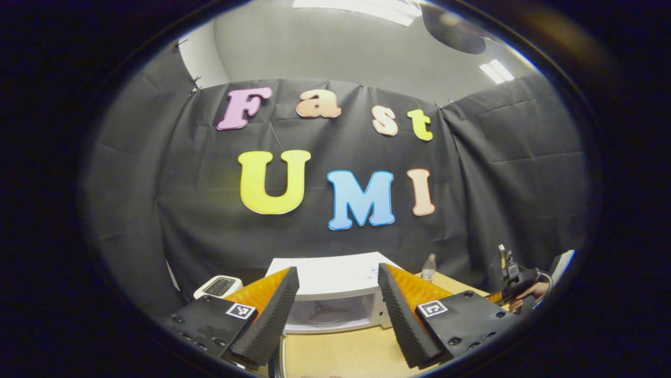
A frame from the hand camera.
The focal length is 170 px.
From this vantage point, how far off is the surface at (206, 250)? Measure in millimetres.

approx. 583mm

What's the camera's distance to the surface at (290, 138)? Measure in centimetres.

approx. 76.8cm

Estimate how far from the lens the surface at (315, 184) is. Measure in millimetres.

approx. 772mm

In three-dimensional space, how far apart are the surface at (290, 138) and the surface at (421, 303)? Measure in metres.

approx. 0.839m

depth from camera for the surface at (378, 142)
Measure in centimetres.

approx. 87.6cm

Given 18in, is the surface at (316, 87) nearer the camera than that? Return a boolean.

false

